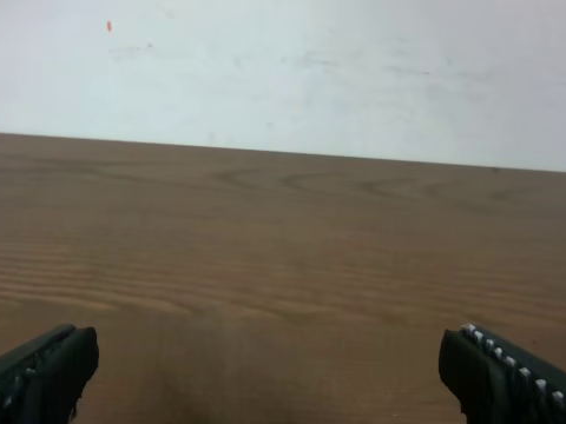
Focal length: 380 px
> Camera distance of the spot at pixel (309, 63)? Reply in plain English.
I'd say 21.8 inches.
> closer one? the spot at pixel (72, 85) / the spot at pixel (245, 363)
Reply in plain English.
That would be the spot at pixel (245, 363).
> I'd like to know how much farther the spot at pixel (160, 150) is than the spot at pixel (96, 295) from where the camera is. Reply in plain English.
The gap is 10.2 inches.
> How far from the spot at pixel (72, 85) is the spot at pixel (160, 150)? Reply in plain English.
Close to 6.2 inches.
